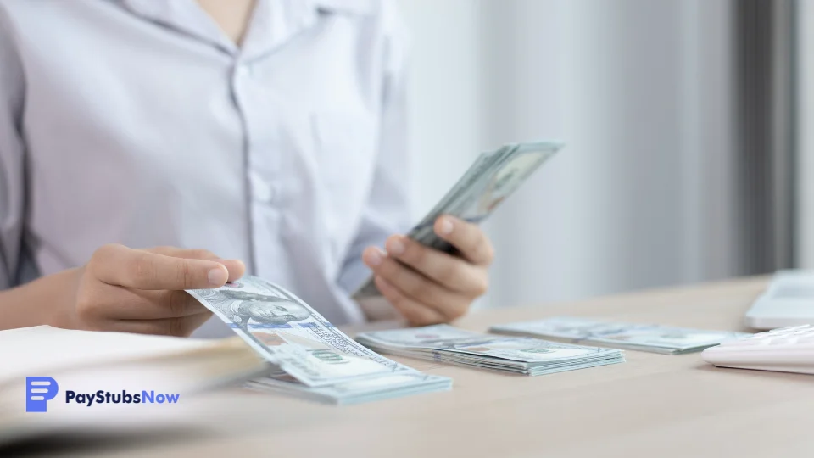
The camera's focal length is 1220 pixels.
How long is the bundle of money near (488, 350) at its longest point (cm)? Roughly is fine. 15
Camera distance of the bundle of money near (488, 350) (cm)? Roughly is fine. 69
